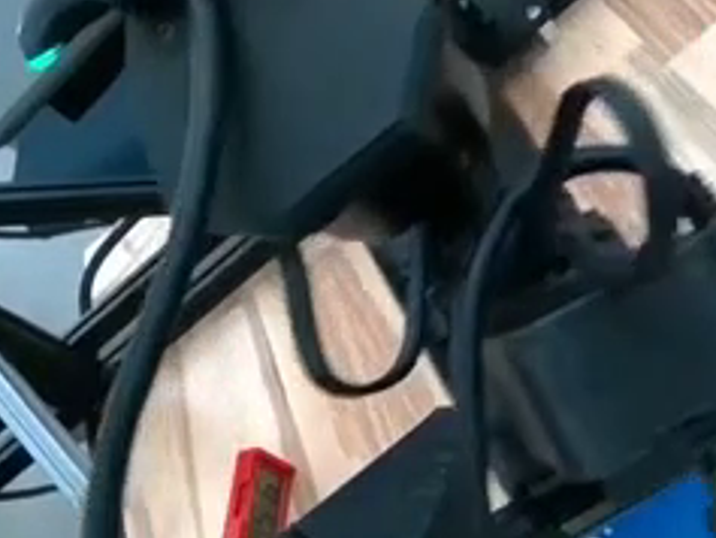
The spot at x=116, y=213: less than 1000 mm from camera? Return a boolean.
True
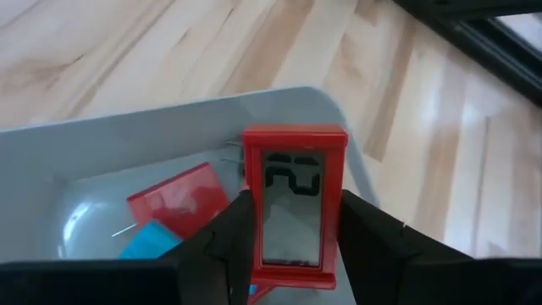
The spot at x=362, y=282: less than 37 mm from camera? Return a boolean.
False
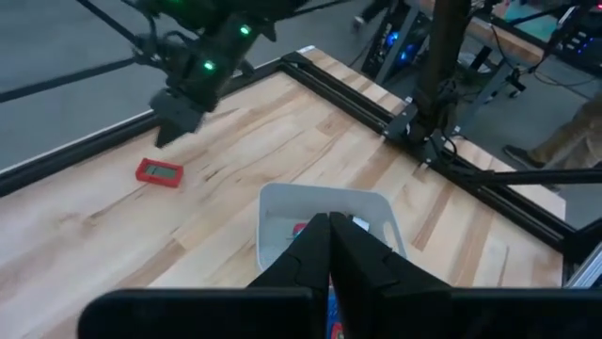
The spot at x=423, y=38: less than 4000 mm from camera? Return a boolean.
True
